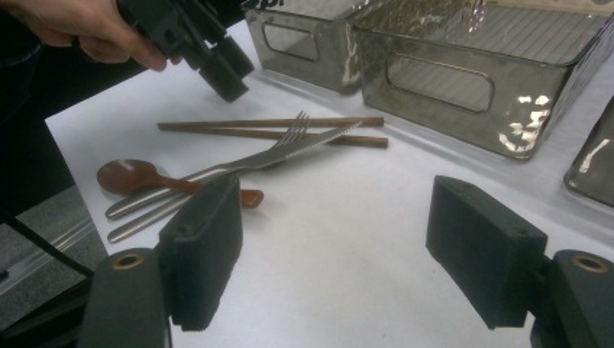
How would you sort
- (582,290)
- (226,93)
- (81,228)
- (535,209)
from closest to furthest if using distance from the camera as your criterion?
(582,290) < (535,209) < (226,93) < (81,228)

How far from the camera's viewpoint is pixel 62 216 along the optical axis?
4.179 feet

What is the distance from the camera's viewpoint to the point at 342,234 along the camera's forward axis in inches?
8.42

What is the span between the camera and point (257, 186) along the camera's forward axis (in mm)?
262

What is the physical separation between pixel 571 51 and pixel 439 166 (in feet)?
0.650

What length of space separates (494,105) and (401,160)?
0.073 m

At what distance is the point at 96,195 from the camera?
0.968 feet

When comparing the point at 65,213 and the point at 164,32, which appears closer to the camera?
the point at 164,32

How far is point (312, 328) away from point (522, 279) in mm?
134

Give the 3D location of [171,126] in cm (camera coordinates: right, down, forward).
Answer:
(-14.9, -5.2, 34.7)

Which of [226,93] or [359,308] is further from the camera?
[226,93]

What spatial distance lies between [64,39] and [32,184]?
1.275m

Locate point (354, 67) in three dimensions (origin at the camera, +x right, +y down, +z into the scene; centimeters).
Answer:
(4.6, -10.3, 30.3)

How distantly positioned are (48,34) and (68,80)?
100.9cm

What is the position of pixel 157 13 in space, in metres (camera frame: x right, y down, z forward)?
(-0.110, -0.118, 0.230)

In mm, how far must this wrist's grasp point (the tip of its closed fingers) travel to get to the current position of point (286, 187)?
143

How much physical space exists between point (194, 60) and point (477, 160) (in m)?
0.231

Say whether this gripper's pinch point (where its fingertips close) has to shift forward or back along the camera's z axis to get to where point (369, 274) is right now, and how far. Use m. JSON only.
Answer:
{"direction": "forward", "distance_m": 0.078}

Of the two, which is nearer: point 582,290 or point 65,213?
point 582,290

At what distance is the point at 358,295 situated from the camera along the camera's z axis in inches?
7.24

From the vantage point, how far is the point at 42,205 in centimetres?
133.6

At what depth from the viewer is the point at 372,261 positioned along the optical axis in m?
0.196

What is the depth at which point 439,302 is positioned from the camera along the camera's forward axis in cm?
17.2

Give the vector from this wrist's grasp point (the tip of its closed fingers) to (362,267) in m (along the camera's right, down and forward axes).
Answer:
(0.026, 0.051, 0.083)

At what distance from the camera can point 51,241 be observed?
1197mm

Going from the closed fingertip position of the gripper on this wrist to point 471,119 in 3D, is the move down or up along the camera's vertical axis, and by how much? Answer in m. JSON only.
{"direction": "up", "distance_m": 0.046}

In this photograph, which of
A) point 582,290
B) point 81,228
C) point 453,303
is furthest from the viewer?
point 81,228
